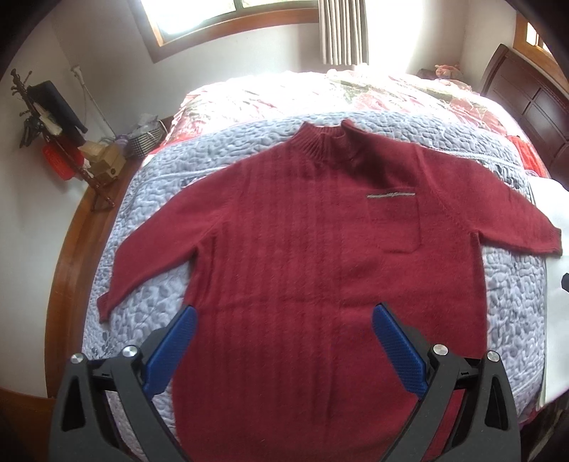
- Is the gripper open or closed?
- Open
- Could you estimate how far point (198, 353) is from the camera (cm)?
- 25.2 cm
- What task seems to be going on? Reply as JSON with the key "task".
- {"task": "folding a garment on a bed"}
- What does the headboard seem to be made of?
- Dark wood
